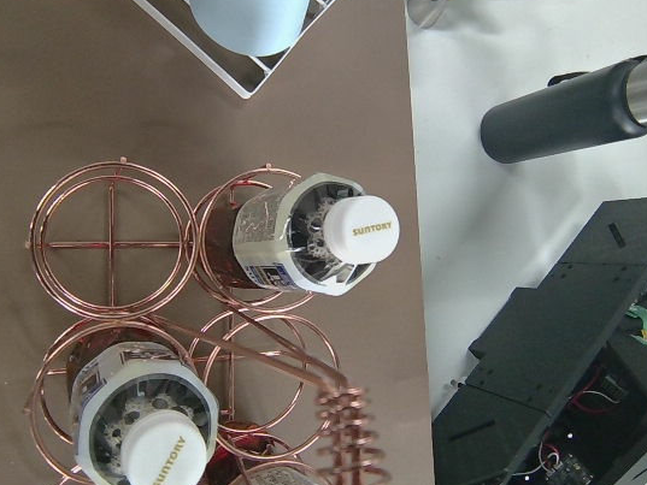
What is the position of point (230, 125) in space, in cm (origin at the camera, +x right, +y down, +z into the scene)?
(-7.6, -9.5, 45.4)

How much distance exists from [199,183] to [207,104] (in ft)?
0.21

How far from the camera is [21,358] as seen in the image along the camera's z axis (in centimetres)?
39.2

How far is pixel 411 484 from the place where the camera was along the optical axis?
0.52 meters

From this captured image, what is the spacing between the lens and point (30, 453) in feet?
1.29

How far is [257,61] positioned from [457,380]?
42.6cm

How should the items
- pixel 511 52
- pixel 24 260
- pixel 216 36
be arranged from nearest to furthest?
pixel 216 36, pixel 24 260, pixel 511 52

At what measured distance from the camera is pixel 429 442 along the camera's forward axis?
0.52 m

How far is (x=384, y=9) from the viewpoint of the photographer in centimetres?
51.3

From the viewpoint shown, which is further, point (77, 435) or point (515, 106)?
point (515, 106)

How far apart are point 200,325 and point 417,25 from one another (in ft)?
1.39

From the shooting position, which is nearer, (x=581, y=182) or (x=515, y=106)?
(x=515, y=106)

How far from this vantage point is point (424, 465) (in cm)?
52.3

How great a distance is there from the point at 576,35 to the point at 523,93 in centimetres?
12.6

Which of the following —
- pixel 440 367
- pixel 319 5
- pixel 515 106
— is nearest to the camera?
pixel 319 5

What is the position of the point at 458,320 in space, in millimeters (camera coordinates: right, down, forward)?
(158, 92, 660)

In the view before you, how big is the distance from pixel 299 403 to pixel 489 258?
32.4cm

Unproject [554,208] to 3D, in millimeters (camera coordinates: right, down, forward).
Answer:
(296, -43, 723)

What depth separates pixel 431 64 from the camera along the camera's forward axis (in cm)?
65.2

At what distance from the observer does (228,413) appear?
44.9cm

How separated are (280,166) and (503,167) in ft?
1.12

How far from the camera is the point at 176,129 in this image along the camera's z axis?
0.44 meters

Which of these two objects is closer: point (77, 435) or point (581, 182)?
point (77, 435)
